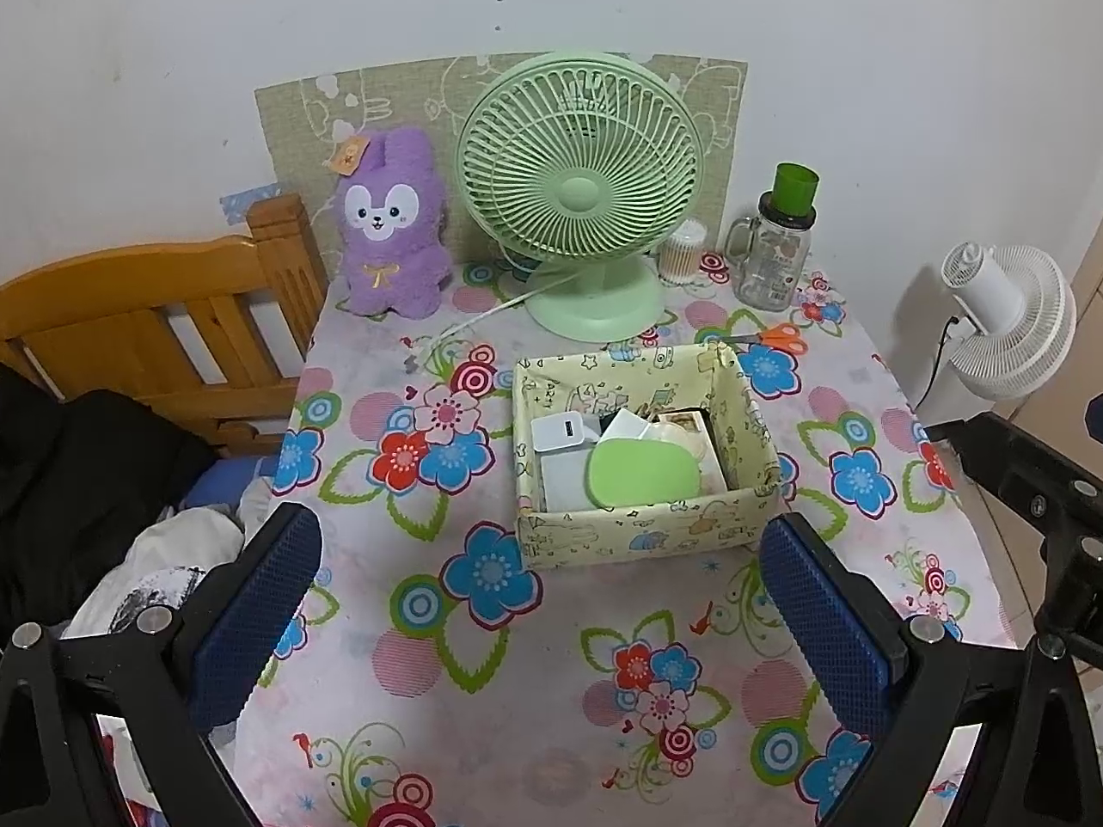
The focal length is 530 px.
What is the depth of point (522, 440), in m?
0.394
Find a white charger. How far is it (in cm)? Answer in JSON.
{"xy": [561, 432], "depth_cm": 43.8}
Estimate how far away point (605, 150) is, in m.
0.393
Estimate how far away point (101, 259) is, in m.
0.576
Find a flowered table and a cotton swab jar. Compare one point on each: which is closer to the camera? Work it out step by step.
Flowered table: at (496, 728), depth ≈ 32.1 cm
Cotton swab jar: at (684, 254), depth ≈ 64.8 cm
Compare the depths: 32.1 < 64.8
Answer: flowered table
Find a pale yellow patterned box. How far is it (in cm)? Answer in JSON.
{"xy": [642, 535], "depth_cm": 36.9}
